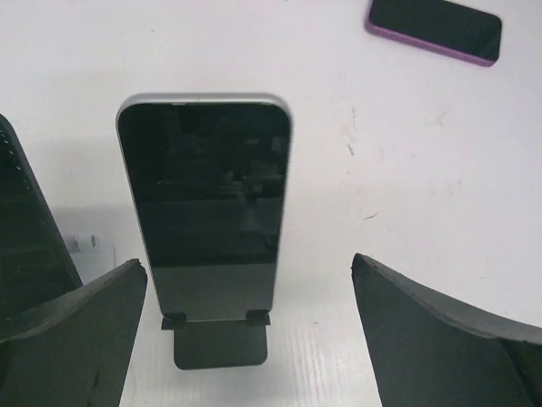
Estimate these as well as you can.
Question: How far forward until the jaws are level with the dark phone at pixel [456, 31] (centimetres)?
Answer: 32.7 centimetres

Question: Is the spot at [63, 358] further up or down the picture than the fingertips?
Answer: down

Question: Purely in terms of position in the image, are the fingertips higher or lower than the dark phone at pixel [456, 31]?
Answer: lower

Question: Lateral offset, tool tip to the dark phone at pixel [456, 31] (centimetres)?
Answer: right: 22.5 centimetres

